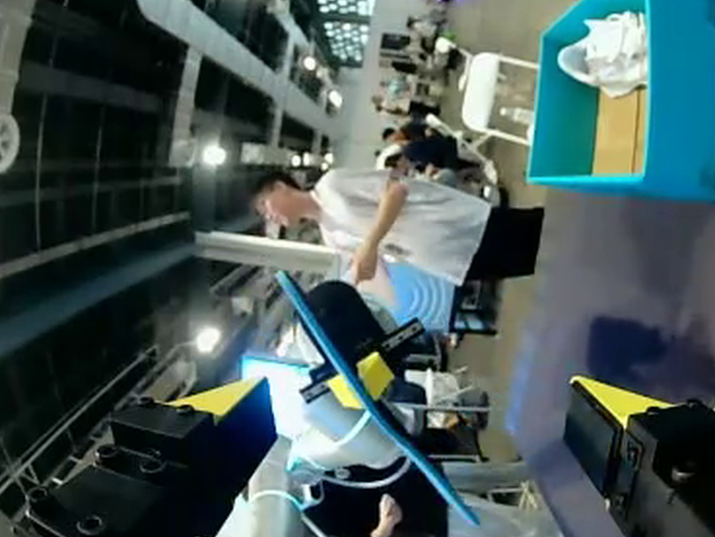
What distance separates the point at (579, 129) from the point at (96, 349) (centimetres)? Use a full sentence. A straight line from the point at (579, 129) to the point at (96, 349) would be 500 cm long.
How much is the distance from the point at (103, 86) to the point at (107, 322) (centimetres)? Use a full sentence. Measured in 3D, the distance from the point at (103, 86) to the point at (107, 322) is 268 cm.
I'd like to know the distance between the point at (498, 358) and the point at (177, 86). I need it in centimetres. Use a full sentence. The straight-line distance between the point at (498, 358) and the point at (177, 86) is 517 cm.
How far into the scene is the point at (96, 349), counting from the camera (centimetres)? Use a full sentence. The distance from the camera to the point at (96, 349) is 401 cm.
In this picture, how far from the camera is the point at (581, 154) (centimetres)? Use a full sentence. Judging by eye, the point at (581, 154) is 67 cm from the camera.
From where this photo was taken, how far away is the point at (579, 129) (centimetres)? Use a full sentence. The depth of the point at (579, 129) is 66 cm.
